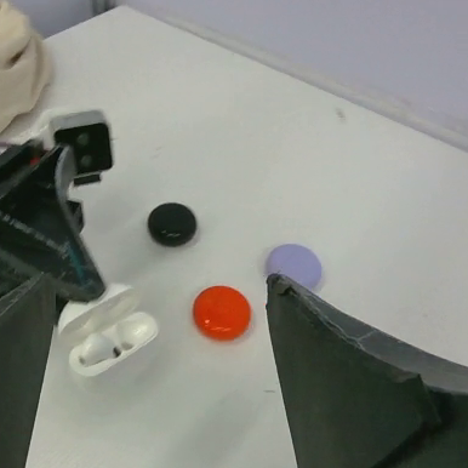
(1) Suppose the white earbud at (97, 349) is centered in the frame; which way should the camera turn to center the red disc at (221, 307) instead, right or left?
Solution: Right
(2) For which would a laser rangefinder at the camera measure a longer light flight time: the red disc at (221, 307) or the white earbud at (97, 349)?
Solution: The red disc
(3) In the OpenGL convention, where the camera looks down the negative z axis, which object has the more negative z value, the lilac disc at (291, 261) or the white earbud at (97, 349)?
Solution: The lilac disc
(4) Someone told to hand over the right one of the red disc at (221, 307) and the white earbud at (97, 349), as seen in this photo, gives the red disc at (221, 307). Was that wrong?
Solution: No
